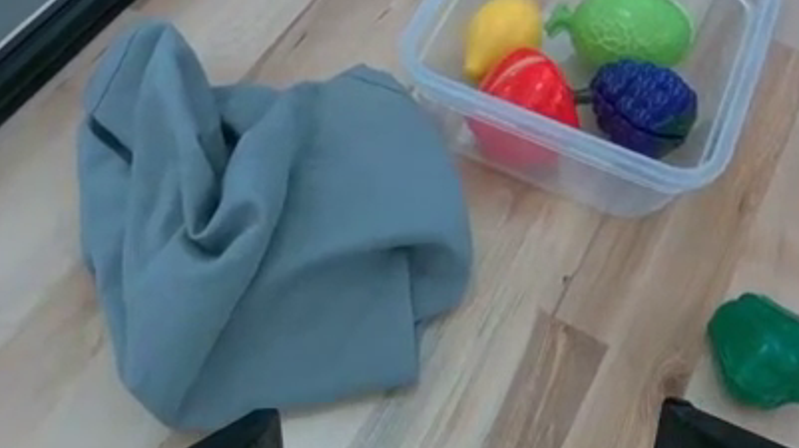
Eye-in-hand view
**Mirror this picture across its vertical midline: is the red fruit at (x=525, y=82) now right or left of centre?**
left

**Should the camera pan left to bring the red fruit at (x=525, y=82) to the centre of the shot?**
no

